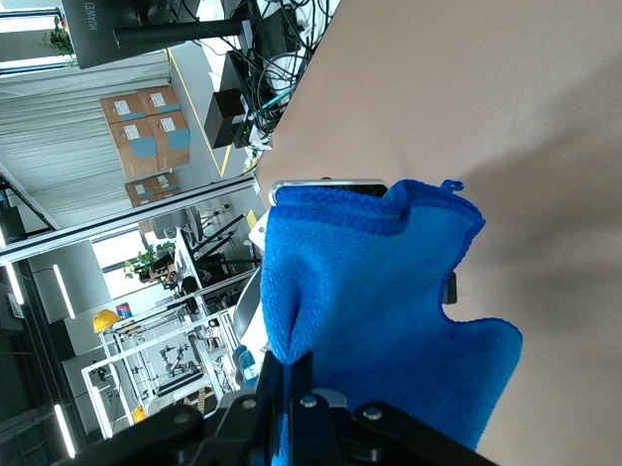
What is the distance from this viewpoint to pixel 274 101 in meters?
0.968

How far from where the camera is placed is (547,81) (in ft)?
1.329

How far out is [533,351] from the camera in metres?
0.516

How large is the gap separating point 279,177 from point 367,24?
0.587 metres

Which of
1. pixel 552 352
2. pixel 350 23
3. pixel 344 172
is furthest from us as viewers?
pixel 344 172

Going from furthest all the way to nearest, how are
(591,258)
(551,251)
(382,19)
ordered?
(382,19), (551,251), (591,258)

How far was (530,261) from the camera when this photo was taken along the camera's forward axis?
48.5 centimetres

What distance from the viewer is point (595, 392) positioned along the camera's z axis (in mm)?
453

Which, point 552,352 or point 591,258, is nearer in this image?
point 591,258

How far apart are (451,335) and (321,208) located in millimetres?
88

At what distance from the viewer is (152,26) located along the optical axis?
923mm

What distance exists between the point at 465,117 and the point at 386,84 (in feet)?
0.543

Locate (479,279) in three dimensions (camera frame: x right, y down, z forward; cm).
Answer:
(25.0, 6.8, 56.5)

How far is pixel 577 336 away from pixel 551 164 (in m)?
0.210

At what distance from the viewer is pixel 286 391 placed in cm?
13.9

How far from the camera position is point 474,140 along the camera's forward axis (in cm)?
50.6

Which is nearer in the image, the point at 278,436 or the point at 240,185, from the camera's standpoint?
the point at 278,436

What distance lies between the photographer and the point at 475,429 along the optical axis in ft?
0.533

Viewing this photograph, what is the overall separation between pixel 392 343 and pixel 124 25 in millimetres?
1083

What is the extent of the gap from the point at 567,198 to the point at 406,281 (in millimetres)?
353

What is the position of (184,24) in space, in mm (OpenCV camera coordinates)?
(-315, -517, 945)

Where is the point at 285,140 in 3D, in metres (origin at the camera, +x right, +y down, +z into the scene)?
(-0.069, -0.247, 1.024)
